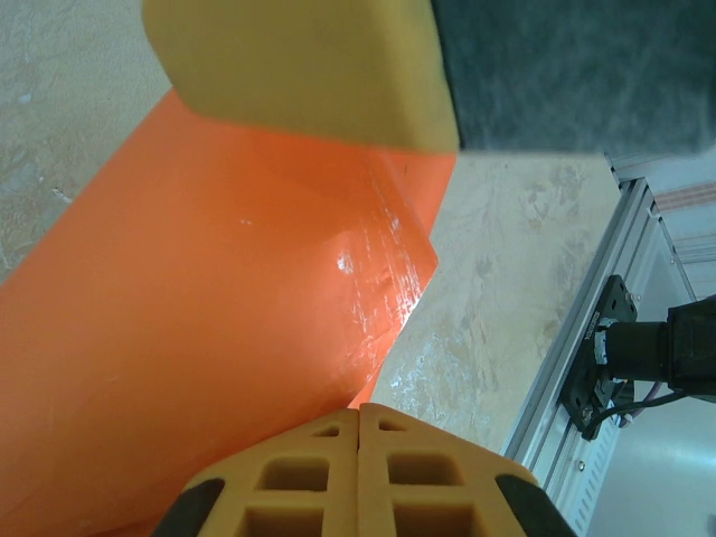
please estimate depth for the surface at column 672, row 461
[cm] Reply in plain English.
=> The camera is separated from the surface at column 672, row 461 by 59.0 cm.
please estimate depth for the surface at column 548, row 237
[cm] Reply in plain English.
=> The camera is separated from the surface at column 548, row 237 by 45.7 cm.
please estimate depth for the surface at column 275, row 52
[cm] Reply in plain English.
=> The camera is separated from the surface at column 275, row 52 by 4.6 cm.
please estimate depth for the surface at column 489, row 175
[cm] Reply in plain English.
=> The camera is separated from the surface at column 489, row 175 by 40.6 cm.
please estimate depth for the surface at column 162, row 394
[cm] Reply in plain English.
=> The camera is separated from the surface at column 162, row 394 by 7.5 cm.
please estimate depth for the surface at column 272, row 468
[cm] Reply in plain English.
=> The camera is separated from the surface at column 272, row 468 by 7.0 cm.
